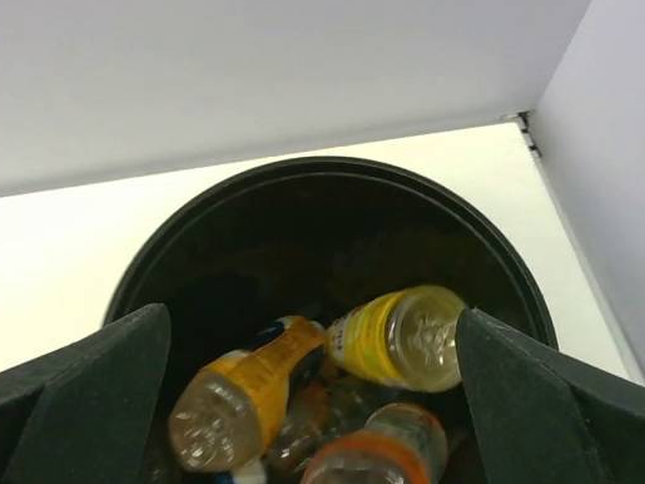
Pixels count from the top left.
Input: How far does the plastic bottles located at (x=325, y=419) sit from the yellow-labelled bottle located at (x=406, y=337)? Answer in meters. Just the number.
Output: 0.117
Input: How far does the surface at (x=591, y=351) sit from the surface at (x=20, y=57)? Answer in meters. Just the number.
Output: 0.635
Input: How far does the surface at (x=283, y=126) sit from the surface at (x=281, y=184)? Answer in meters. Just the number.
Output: 0.320
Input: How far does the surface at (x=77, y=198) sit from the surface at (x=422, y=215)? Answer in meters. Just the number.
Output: 0.477
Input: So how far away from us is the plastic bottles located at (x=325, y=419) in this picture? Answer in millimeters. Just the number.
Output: 380
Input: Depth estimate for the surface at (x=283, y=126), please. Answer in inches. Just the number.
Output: 24.0
